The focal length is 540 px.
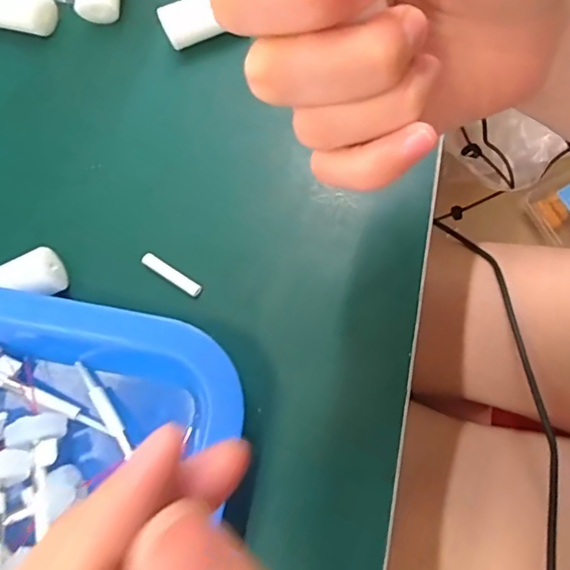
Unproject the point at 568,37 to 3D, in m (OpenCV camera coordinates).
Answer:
(0.092, -0.080, 0.153)

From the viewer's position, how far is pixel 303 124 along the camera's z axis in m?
0.13

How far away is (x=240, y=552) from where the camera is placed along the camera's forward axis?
0.10 m

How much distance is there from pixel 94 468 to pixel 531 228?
371 millimetres

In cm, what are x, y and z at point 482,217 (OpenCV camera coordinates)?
(17.7, -6.2, 45.3)

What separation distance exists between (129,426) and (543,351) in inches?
11.66

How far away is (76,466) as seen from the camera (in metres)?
0.24

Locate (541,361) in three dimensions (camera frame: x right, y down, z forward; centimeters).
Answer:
(19.6, 5.6, 39.2)

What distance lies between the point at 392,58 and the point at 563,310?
13.09 inches

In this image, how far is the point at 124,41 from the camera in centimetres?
29.6

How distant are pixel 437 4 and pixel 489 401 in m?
0.36

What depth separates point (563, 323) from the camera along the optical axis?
1.251 feet

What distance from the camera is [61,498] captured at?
0.761 ft

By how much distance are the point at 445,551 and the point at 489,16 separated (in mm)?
356

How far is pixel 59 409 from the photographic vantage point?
0.24 metres

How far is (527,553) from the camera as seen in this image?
36.7 cm

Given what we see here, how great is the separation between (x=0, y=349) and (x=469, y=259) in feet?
1.05

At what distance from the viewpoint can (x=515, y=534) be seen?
0.37m
